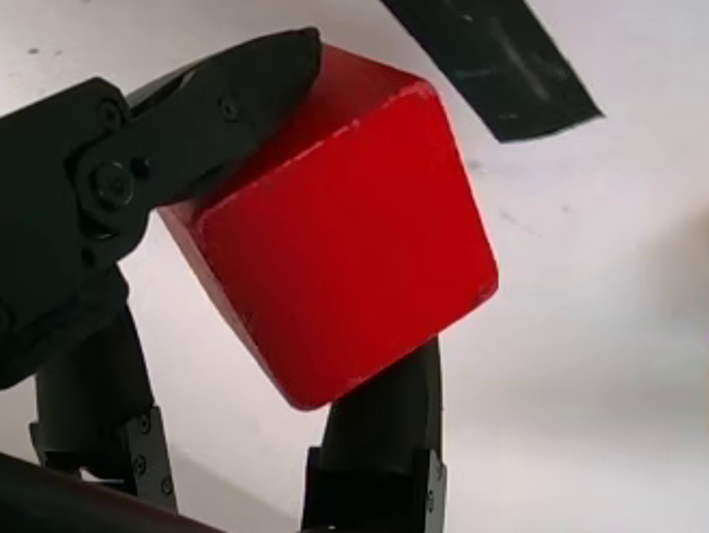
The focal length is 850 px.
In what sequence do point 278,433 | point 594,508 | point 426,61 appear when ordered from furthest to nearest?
point 278,433
point 594,508
point 426,61

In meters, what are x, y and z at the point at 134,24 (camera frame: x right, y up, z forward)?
(-0.062, 0.068, 0.239)

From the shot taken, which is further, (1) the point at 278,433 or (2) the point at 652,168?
(1) the point at 278,433

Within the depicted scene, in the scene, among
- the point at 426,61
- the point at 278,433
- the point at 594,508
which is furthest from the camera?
the point at 278,433

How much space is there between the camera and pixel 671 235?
240 millimetres

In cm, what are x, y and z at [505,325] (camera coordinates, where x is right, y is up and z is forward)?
(5.5, -2.3, 32.3)

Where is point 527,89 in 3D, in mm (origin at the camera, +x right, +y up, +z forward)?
(39, 41, 209)

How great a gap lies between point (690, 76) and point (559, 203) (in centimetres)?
6.1

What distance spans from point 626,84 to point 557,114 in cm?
1.9

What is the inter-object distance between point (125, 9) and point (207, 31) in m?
0.025

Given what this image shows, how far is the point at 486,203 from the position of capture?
25.7 cm

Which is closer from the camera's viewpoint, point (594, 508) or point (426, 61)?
point (426, 61)

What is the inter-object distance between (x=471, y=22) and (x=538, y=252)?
0.312ft

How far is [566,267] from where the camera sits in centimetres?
27.2

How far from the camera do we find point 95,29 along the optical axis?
246 millimetres

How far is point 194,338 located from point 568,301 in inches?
9.83

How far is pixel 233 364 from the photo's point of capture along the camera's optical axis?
0.500m

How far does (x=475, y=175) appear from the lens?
0.246 m

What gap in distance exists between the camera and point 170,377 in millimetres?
585

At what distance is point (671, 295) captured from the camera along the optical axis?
0.266 metres

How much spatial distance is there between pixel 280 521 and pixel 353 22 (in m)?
0.746

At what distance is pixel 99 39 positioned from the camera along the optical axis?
0.822 ft
